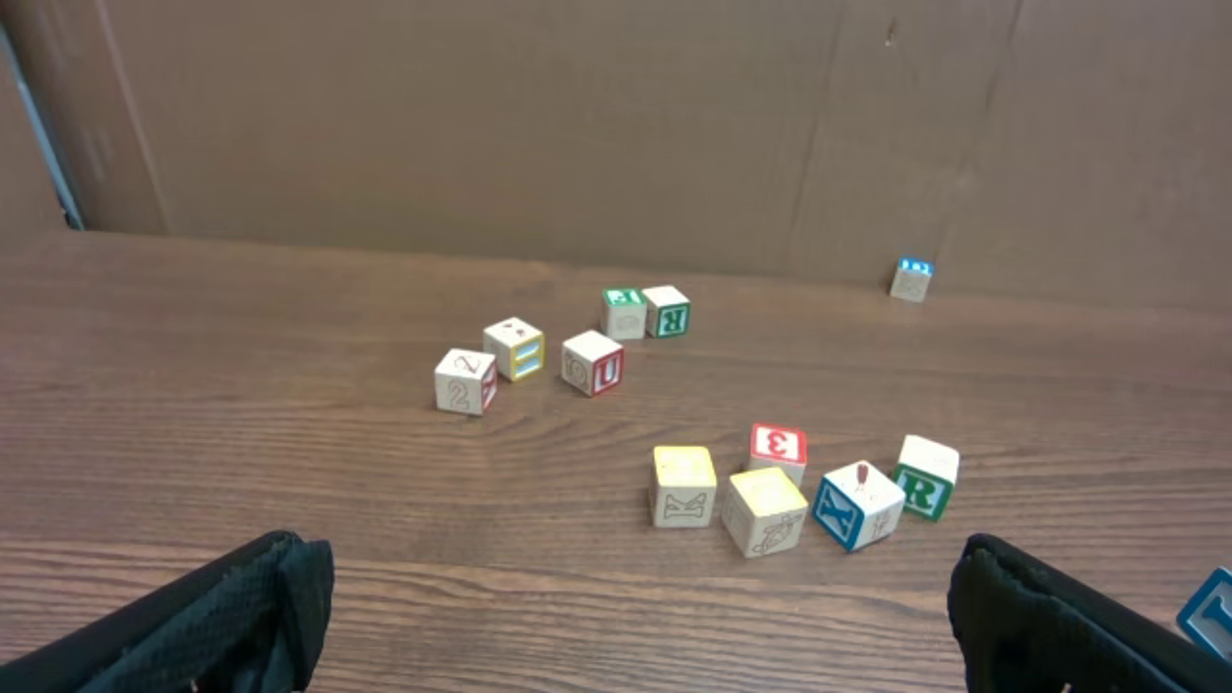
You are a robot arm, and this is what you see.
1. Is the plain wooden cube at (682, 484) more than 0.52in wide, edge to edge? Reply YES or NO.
YES
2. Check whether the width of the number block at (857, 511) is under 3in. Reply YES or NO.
YES
